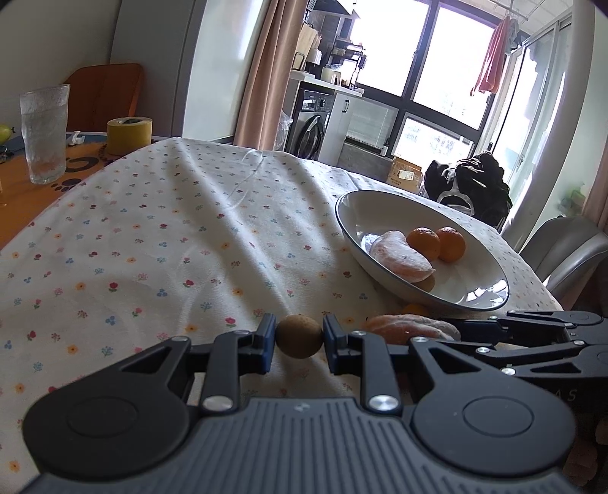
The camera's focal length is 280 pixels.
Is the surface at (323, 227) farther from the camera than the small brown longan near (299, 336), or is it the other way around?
It would be the surface at (323, 227).
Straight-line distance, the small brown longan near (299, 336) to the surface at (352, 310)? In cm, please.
Somewhere around 9.8 cm.
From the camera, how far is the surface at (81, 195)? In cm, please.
Roughly 23.4 cm from the viewpoint.
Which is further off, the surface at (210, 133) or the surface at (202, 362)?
The surface at (210, 133) is the farther one.
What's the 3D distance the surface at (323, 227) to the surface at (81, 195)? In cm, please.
Around 27.5 cm.
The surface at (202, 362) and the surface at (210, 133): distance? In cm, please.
Approximately 107.4 cm.
